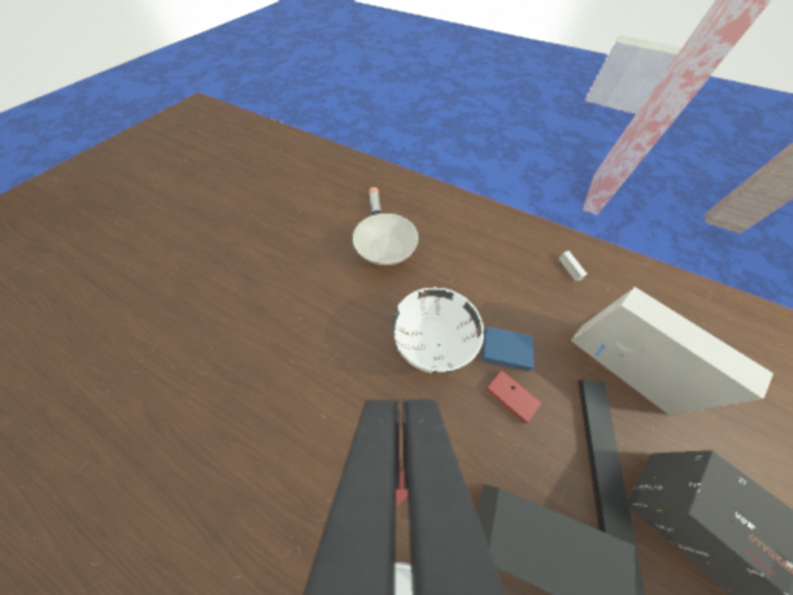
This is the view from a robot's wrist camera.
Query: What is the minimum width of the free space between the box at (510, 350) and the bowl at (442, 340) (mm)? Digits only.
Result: 23
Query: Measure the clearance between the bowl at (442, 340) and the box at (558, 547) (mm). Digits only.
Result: 120
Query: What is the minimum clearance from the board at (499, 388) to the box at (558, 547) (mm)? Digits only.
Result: 82
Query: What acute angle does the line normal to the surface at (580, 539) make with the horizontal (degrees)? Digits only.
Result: 90
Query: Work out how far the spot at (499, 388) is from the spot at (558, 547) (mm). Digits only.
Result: 158
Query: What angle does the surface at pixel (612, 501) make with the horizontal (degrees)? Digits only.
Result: 0
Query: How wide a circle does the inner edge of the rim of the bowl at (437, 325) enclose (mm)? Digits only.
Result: 113
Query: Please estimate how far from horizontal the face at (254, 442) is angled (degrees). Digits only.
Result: 0
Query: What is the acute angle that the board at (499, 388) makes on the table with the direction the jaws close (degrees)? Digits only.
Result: 45
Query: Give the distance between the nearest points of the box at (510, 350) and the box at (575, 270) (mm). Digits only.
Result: 148
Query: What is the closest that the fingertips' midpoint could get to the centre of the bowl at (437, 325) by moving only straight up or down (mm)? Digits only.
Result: 153
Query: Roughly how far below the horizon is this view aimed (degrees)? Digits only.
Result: 59
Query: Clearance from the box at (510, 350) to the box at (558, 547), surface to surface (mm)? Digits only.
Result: 145
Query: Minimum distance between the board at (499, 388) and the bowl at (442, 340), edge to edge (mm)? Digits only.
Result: 46
